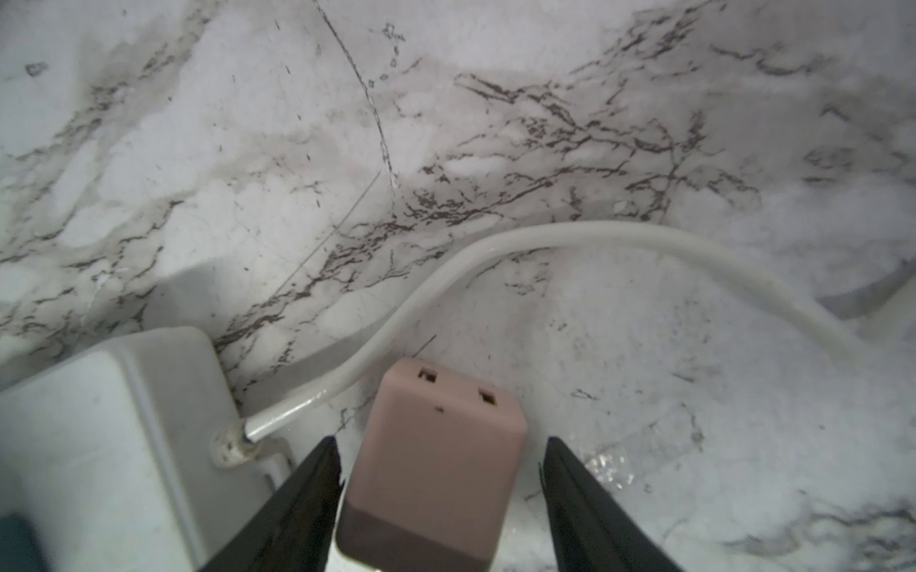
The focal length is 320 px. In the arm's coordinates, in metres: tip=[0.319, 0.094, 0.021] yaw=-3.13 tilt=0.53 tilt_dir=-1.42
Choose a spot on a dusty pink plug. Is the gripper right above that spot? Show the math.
Dusty pink plug: pixel (446, 421)
Spot straight below the gripper: (448, 459)
Error right in the image ≈ 0.001 m
Error up in the image ≈ 0.015 m
Image right, in the arm's axes = (cos(yaw), sin(yaw)) = (cos(-3.13), sin(-3.13)) = (-1.000, -0.012)
Image up, in the arm's axes = (-sin(yaw), cos(yaw)) = (0.012, -1.000)
Move = error right · image right + error up · image up = 0.001 · (-1.000, -0.012) + 0.015 · (0.012, -1.000) = (-0.001, -0.015) m
Target = tip + move = (0.319, 0.094) + (-0.001, -0.015) = (0.318, 0.079) m
Distance to move = √((-0.001)² + (-0.015)²) = 0.015 m
Lined up (within 0.02 m)? 0.015 < 0.02, so yes
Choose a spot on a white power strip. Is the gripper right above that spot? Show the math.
White power strip: pixel (98, 446)
Spot straight below the gripper: (448, 459)
Error right in the image ≈ -0.088 m
Error up in the image ≈ 0.008 m
Image right, in the arm's axes = (cos(yaw), sin(yaw)) = (cos(-3.13), sin(-3.13)) = (-1.000, -0.012)
Image up, in the arm's axes = (-sin(yaw), cos(yaw)) = (0.012, -1.000)
Move = error right · image right + error up · image up = -0.088 · (-1.000, -0.012) + 0.008 · (0.012, -1.000) = (0.088, -0.007) m
Target = tip + move = (0.319, 0.094) + (0.088, -0.007) = (0.407, 0.087) m
Distance to move = √(0.088² + (-0.007)²) = 0.088 m
Lined up (within 0.02 m)? 0.088 ≥ 0.02, so no
